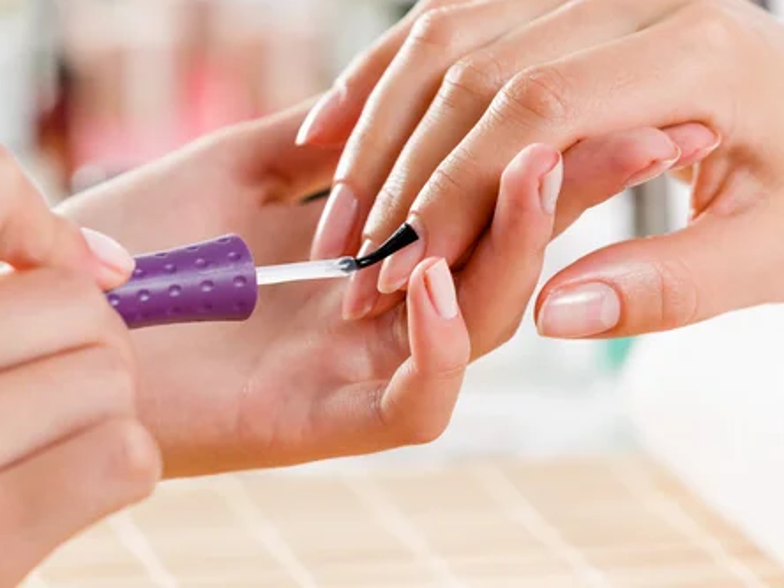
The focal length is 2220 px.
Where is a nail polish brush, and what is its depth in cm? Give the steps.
Position in the image: (221, 281)
Opposite edges: (108, 299), (415, 239)
Size in the image = sqrt((415 - 108)^2 + (299 - 239)^2) = 313 px
Actual size: about 5.8 cm
Distance from the camera = focal length * actual size / size in the image = 2220 * 5.8 / 313 = 41.1 cm
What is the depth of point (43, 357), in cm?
37.1
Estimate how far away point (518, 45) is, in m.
0.464
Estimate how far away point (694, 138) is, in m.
0.448
